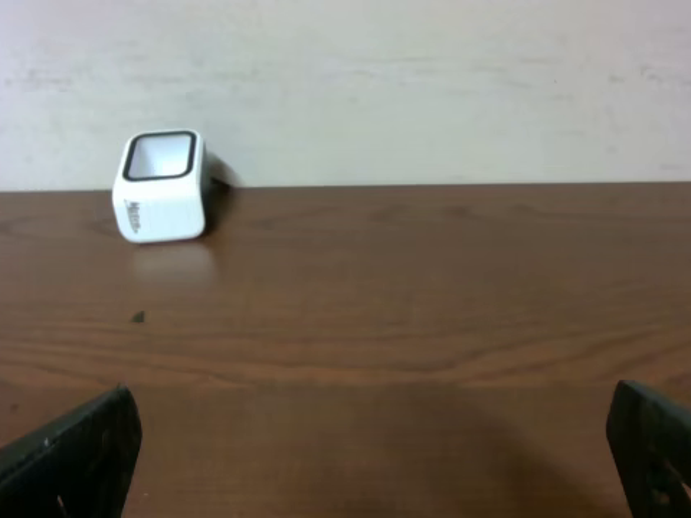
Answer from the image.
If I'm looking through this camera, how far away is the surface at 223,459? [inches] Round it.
about 11in

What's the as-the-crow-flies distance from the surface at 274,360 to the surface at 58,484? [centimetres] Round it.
about 28cm

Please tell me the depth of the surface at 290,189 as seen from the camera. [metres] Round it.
about 0.61m

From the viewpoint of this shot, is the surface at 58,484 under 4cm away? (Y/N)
N

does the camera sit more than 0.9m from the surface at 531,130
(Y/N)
N

